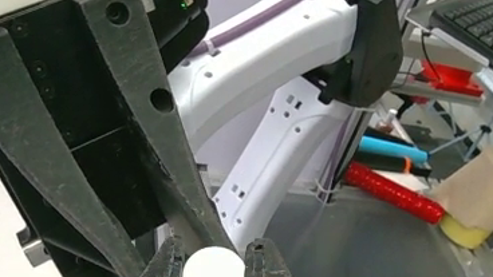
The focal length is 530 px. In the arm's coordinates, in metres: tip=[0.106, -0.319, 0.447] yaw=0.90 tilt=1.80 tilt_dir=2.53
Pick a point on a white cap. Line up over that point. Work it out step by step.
White cap: at (212, 276)
Going straight down, the gripper lands: below the picture
Gap right in the picture ≈ -0.005 m
Gap up in the picture ≈ -0.022 m (measured parallel to the ground, though from here the point appears above the landing spot)
Picture right, in the arm's axes = (cos(yaw), sin(yaw)) = (cos(0.90), sin(0.90)) = (0.622, 0.783)
Picture up, in the arm's axes = (-sin(yaw), cos(yaw)) = (-0.783, 0.622)
Move = gap right × picture right + gap up × picture up = -0.005 × (0.622, 0.783) + (-0.022) × (-0.783, 0.622) = (0.014, -0.018) m
Goal = tip + move = (0.106, -0.319) + (0.014, -0.018) = (0.120, -0.337) m
Distance to move = √(0.014² + (-0.018)²) = 0.023 m
Lined up already (within 0.02 m)? 0.023 ≥ 0.02, so no
